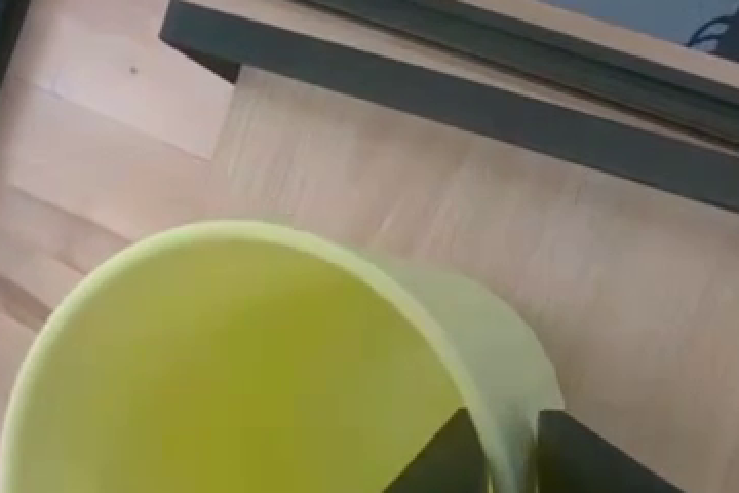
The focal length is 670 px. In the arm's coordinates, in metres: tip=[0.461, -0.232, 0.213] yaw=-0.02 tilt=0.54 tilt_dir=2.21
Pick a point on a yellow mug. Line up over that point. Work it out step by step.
Yellow mug: at (212, 401)
Spot straight below the gripper: (519, 447)
Offset right in the image ≈ -0.069 m
Offset up in the image ≈ 0.006 m
Image right, in the arm's axes = (cos(yaw), sin(yaw)) = (cos(-0.02), sin(-0.02)) = (1.000, -0.020)
Image up, in the arm's axes = (-sin(yaw), cos(yaw)) = (0.020, 1.000)
Move = offset right * image right + offset up * image up = -0.069 * (1.000, -0.020) + 0.006 * (0.020, 1.000) = (-0.069, 0.007) m
New position = tip + move = (0.461, -0.232) + (-0.069, 0.007) = (0.392, -0.225) m
Length of the move = sqrt((-0.069)^2 + 0.007^2) = 0.069 m
Lined up already (within 0.02 m)? 0.069 >= 0.02, so no
